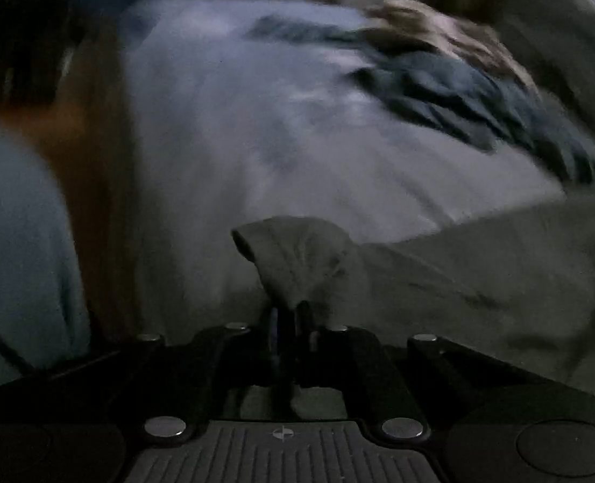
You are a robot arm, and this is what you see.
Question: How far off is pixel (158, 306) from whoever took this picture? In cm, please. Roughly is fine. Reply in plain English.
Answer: The estimated depth of pixel (158, 306) from the camera is 25 cm.

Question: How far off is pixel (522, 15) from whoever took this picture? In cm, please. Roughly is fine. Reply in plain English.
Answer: The estimated depth of pixel (522, 15) from the camera is 80 cm.

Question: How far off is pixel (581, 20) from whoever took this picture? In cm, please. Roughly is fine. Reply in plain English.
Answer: The estimated depth of pixel (581, 20) from the camera is 63 cm.

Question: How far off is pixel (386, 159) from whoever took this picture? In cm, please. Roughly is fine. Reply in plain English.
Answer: The estimated depth of pixel (386, 159) from the camera is 40 cm.

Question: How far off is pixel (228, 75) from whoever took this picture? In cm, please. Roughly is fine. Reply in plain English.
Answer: The estimated depth of pixel (228, 75) from the camera is 46 cm.

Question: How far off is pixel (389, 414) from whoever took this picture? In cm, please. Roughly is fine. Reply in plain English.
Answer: The estimated depth of pixel (389, 414) from the camera is 6 cm.

